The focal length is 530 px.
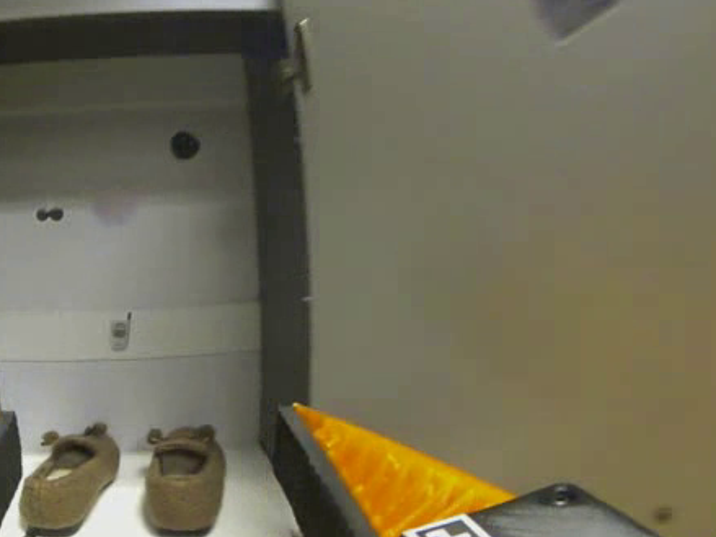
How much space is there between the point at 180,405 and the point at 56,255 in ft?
0.898

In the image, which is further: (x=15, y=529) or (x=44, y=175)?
(x=44, y=175)

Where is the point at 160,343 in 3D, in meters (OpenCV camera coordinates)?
(-0.238, 0.112, 0.629)

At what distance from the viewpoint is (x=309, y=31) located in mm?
360

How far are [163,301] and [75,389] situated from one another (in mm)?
175

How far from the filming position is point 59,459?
0.485m

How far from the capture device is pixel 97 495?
46.1cm

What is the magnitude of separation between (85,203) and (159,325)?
19.8 centimetres

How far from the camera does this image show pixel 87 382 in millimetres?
597

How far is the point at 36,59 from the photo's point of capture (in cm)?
52.5

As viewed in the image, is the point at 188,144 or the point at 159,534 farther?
the point at 188,144

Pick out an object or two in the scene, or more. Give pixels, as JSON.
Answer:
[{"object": "cabinet door", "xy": [561, 242]}]

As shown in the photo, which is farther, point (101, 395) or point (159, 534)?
point (101, 395)

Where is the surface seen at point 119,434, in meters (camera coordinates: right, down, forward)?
(-0.287, 0.259, 0.620)

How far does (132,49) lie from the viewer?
0.525m

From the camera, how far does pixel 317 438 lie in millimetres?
140

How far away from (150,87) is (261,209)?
0.231m

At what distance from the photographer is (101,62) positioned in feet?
1.875
